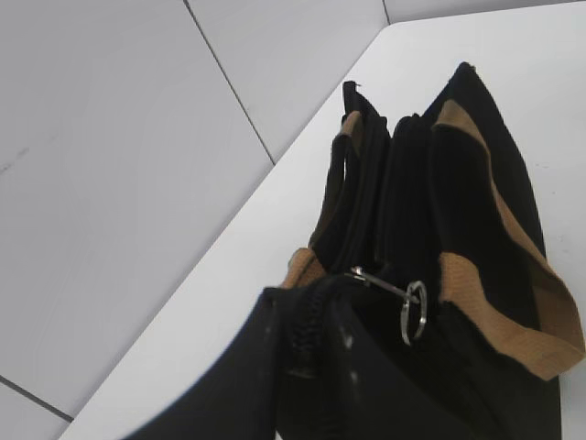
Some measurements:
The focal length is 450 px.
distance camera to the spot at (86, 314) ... 45.8 cm.
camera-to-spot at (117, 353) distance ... 49.4 cm.
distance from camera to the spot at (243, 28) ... 50.8 cm.
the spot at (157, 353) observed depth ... 47.8 cm.
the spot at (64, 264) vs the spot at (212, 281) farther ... The spot at (212, 281).
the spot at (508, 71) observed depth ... 52.2 cm.
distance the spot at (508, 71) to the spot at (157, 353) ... 50.1 cm.
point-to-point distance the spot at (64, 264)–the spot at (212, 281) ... 15.4 cm.
